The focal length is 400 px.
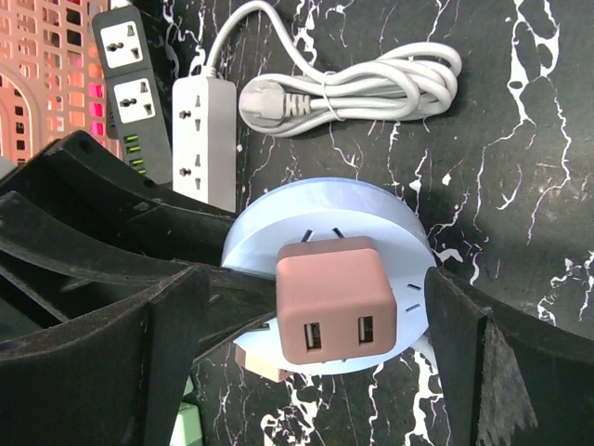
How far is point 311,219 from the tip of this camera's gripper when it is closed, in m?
0.026

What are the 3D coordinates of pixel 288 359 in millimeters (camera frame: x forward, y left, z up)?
(138, 3, -47)

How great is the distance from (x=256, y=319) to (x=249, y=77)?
0.237 m

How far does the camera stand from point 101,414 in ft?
0.277

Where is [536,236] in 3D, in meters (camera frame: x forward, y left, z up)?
(0.215, -0.136, -0.008)

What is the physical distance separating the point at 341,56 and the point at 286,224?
17.7cm

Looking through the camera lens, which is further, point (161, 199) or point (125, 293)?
point (161, 199)

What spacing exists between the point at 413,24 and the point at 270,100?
0.106 m

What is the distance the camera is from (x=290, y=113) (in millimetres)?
276

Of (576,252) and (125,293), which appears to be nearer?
(125,293)

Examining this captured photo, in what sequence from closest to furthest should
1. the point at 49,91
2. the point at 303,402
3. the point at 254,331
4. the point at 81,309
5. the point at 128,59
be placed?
the point at 81,309, the point at 254,331, the point at 303,402, the point at 128,59, the point at 49,91

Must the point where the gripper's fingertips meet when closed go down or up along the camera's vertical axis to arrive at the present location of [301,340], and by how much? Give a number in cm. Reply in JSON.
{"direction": "down", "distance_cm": 2.0}

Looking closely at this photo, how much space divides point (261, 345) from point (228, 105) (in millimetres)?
228

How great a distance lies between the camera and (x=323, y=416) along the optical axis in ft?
1.057

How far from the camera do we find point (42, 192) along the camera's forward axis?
18.2 cm

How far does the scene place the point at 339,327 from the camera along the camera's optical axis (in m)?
0.134

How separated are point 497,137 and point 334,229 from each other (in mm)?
129

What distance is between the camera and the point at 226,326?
187 mm

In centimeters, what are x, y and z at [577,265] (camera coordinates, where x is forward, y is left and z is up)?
(20.3, -15.2, -2.3)

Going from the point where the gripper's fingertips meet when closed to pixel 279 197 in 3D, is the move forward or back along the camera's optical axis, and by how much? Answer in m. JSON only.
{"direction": "forward", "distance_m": 0.028}

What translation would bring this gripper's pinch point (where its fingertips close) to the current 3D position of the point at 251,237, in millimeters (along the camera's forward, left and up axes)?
(23, 25, 13)

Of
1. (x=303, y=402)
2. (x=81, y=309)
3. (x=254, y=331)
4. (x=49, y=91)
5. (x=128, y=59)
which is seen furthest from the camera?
(x=49, y=91)

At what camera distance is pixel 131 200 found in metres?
0.200

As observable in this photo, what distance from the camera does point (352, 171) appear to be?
0.290 m

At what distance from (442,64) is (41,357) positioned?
225 mm

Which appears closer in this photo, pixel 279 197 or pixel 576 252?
pixel 279 197

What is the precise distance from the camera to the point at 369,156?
11.06 inches
